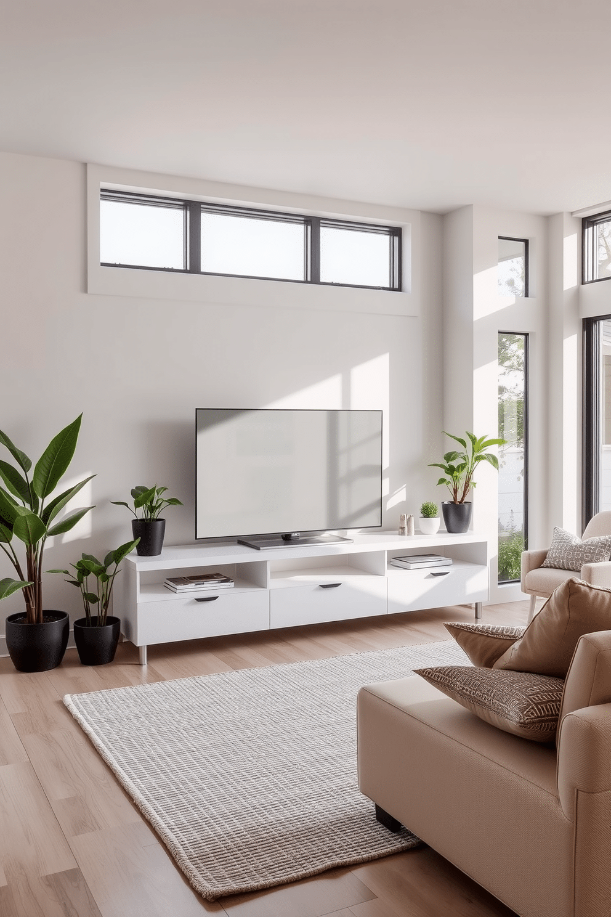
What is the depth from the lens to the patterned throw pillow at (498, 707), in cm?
190.7
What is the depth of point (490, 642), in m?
2.203
